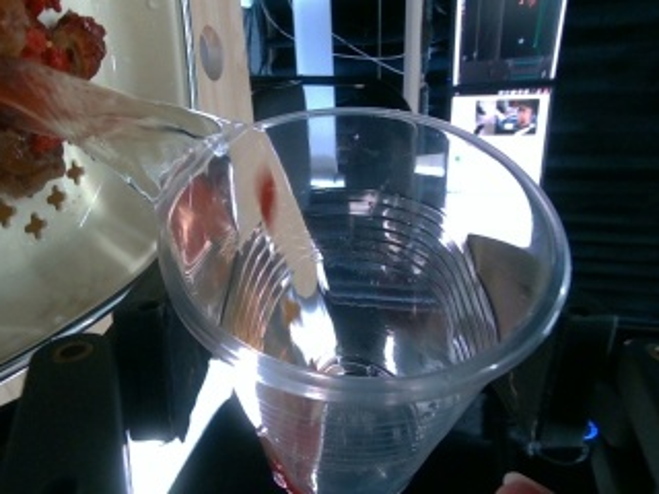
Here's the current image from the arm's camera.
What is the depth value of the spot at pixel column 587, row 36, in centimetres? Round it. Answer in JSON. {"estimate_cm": 181}
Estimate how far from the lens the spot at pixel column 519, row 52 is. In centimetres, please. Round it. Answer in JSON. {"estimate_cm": 175}
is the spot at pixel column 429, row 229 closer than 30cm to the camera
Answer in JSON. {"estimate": true}
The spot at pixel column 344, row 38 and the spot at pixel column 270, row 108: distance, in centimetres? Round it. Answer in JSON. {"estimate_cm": 99}
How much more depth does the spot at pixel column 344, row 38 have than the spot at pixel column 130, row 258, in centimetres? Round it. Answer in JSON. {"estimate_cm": 171}
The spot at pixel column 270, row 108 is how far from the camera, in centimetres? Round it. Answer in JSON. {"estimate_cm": 104}
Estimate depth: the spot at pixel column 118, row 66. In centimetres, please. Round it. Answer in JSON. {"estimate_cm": 14}
